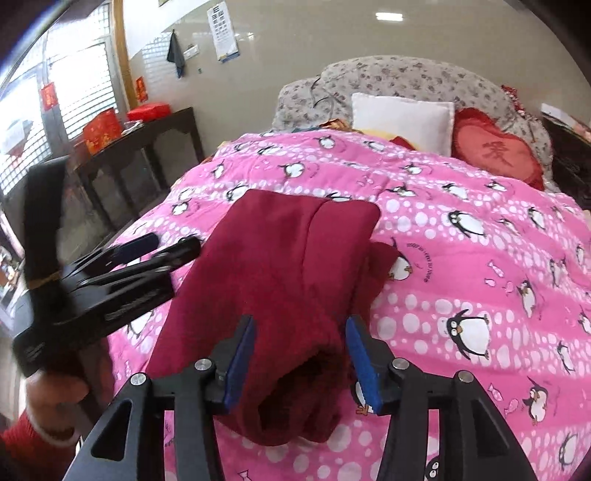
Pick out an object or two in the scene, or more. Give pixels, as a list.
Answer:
- red sleeve [38,449]
- dark wooden table [148,148]

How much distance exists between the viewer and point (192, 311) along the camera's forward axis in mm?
181

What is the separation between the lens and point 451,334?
160mm

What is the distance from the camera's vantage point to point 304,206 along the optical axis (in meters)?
0.25

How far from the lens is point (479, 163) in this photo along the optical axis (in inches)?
22.53

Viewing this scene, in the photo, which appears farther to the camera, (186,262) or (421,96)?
(421,96)

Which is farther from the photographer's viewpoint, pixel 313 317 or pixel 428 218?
pixel 428 218

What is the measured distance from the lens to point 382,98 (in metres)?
0.73

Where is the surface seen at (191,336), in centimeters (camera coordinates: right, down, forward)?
(-8.8, 7.9, 16.6)

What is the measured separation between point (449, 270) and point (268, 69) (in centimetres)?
147.4

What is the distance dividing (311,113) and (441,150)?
0.56 meters

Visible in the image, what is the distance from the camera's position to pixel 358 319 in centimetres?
10.4

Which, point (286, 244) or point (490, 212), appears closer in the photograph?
point (286, 244)

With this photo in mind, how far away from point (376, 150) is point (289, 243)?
376mm

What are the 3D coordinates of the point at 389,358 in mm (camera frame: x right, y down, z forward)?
(36, 44, 73)

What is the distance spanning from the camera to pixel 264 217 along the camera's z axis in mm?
250

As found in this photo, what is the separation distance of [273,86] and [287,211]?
1340 mm

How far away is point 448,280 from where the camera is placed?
19.8 centimetres
